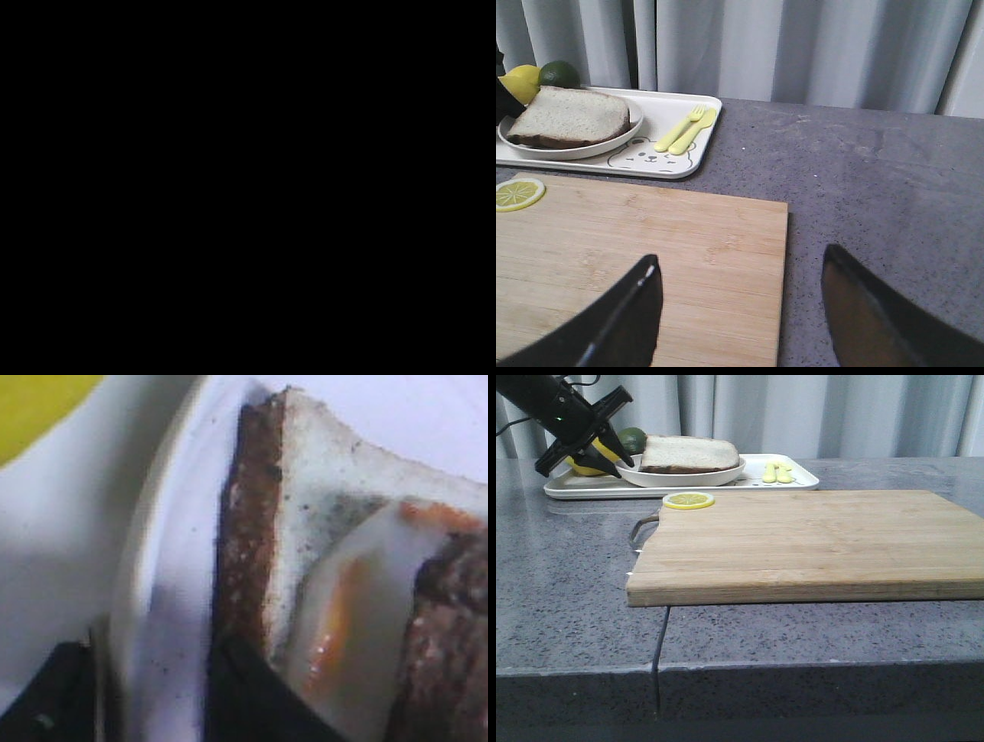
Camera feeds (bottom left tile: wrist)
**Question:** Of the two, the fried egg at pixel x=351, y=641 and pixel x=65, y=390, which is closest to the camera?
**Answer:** pixel x=65, y=390

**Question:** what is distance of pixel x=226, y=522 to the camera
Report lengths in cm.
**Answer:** approx. 15 cm

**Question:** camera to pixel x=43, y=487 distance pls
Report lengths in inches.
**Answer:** approx. 5 in

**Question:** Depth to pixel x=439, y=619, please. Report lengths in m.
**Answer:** approx. 0.13 m

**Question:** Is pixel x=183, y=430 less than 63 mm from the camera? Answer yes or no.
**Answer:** no

